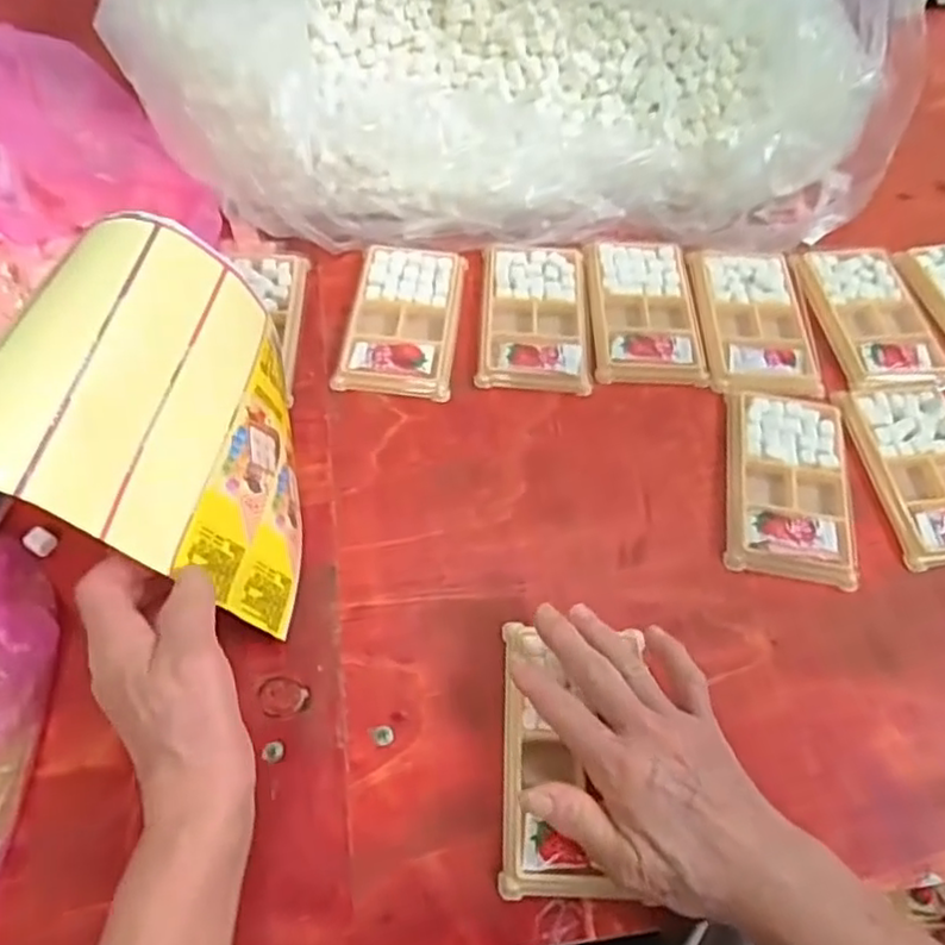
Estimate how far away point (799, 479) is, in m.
0.498
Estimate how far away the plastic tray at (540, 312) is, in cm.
56.9
